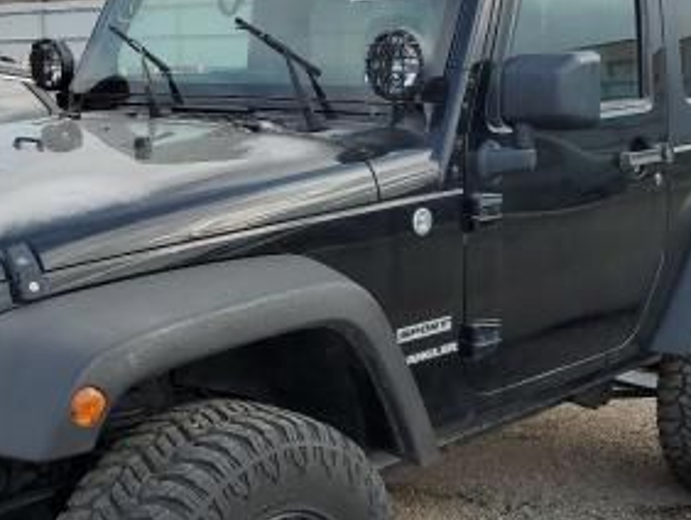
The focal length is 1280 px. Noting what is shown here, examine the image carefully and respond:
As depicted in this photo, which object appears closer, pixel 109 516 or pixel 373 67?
pixel 109 516

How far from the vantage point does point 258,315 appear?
262 cm

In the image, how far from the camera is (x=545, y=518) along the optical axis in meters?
4.39

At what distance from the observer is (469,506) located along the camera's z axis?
447 centimetres

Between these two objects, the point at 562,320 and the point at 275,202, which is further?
the point at 562,320

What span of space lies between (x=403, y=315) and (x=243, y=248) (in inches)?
21.0

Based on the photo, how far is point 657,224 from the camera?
4021 mm

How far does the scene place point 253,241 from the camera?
286cm

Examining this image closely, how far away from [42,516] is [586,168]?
1.81 metres

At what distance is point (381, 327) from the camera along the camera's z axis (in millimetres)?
2912

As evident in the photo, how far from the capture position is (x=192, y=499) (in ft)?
7.94

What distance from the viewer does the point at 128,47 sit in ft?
13.4

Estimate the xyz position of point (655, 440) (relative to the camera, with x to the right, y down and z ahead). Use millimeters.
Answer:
(1235, 722, 5209)

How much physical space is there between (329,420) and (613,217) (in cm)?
120

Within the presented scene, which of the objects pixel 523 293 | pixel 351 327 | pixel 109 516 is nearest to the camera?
pixel 109 516

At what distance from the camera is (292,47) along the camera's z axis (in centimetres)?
357

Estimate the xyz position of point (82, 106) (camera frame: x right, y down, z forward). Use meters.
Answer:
(-0.85, -0.50, 4.09)

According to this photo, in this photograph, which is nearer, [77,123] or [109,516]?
[109,516]

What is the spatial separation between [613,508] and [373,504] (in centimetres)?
193

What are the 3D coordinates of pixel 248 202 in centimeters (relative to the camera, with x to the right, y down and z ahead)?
(-22, -13, 287)

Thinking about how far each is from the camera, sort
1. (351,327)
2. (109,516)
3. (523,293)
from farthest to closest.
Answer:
(523,293), (351,327), (109,516)

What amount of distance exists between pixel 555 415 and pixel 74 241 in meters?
3.31

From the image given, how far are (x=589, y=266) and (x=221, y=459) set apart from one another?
1629 mm
